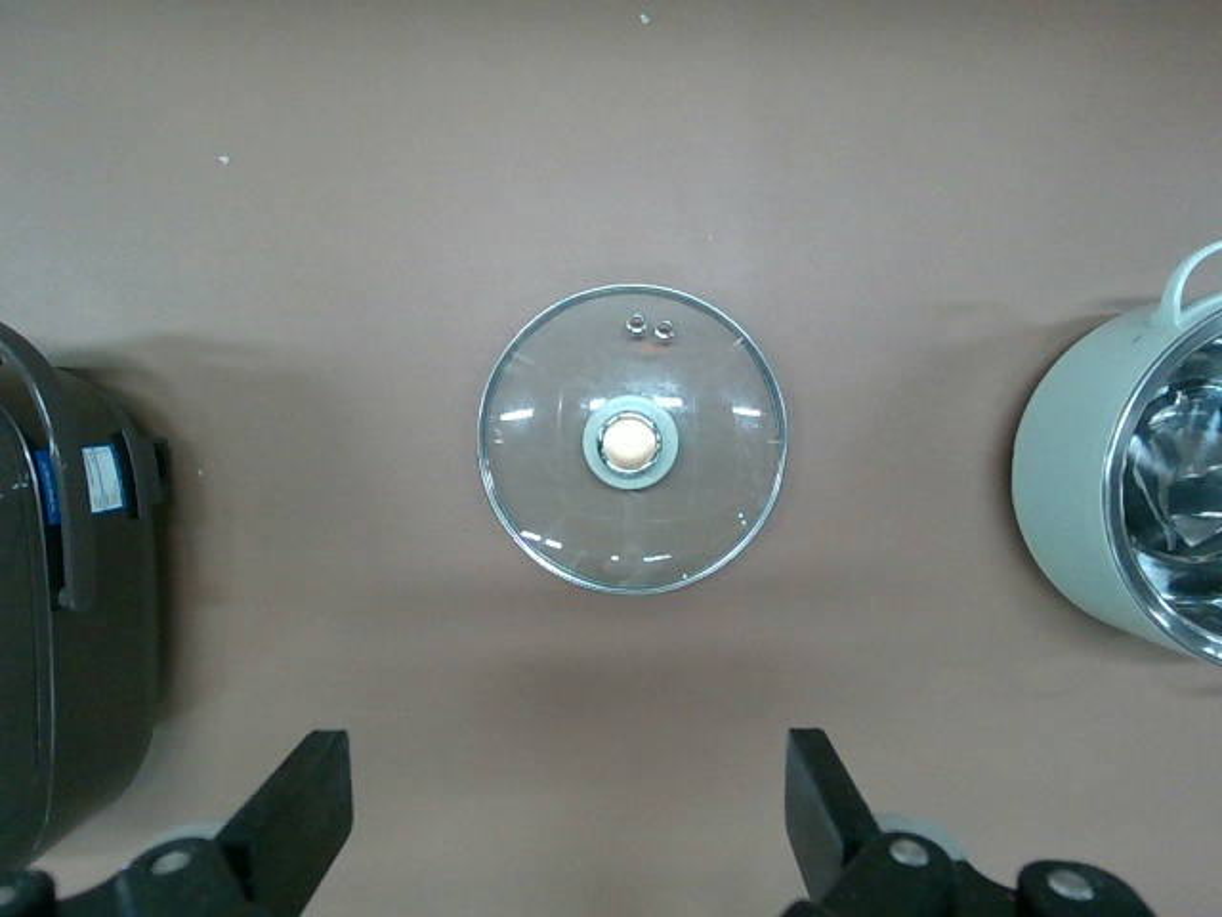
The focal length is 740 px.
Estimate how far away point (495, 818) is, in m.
0.606
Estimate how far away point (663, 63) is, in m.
0.555
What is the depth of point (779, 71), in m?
0.553
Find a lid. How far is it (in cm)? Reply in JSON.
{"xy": [634, 409], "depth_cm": 54.5}
